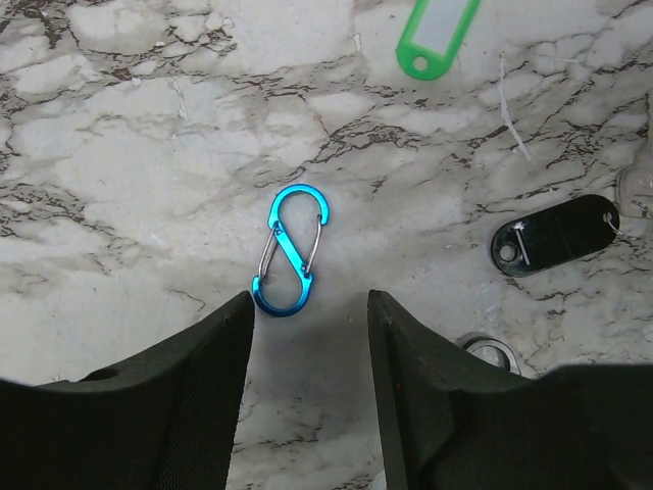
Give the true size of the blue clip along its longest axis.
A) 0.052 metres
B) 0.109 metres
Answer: A)
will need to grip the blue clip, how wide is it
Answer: 0.019 metres
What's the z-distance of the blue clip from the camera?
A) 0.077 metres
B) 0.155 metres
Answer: B)
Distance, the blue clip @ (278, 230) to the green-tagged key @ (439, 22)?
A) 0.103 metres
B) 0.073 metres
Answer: A)
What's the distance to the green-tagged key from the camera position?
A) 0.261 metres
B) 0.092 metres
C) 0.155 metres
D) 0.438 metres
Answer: C)
